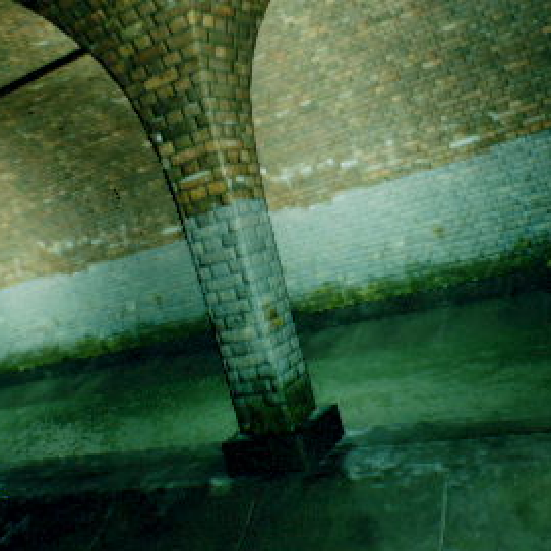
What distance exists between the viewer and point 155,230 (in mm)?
11036

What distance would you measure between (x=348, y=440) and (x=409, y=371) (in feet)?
10.6

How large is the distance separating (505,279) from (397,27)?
138 inches

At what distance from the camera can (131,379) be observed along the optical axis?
11192mm

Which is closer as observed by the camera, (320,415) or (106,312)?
(320,415)

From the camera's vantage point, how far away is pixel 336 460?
448 cm

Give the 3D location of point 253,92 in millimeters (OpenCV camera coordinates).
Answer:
(-323, -2679, 9133)

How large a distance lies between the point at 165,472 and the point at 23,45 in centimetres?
500

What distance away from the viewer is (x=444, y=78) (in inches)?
324

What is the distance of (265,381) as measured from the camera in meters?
4.57

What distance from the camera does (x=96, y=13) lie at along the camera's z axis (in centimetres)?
424

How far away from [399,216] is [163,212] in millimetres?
4043

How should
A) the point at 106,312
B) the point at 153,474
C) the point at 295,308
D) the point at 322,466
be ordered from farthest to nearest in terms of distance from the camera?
the point at 106,312
the point at 295,308
the point at 153,474
the point at 322,466

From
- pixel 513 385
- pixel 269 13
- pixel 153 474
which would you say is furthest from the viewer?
pixel 269 13

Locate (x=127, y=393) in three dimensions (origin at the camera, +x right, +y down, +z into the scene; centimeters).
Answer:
(-236, 179, 1073)

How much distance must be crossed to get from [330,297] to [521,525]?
6435 mm

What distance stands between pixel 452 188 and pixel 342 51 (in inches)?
92.0

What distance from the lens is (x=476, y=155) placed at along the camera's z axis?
8374mm

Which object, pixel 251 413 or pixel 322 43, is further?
pixel 322 43

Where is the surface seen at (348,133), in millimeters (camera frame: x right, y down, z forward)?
(1041, -2054, 9043)

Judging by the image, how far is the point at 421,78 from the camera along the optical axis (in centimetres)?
831

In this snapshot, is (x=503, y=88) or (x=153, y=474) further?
(x=503, y=88)

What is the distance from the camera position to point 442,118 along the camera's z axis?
8.44m
